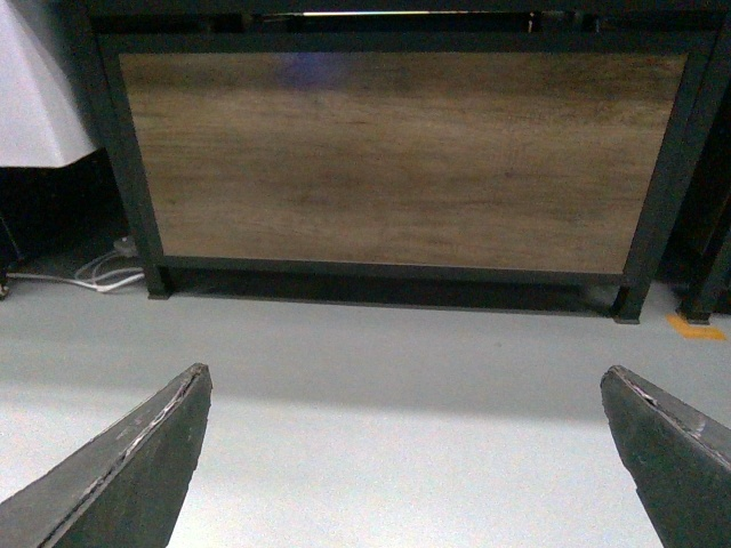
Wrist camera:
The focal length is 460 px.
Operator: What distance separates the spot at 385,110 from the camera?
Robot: 32.5 in.
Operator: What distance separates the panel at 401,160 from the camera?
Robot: 34.2 in.
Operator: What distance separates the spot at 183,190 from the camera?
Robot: 37.3 in.
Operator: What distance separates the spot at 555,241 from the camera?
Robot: 36.4 in.
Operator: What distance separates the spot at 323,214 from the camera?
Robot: 37.2 in.
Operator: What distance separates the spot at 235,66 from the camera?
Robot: 31.9 in.
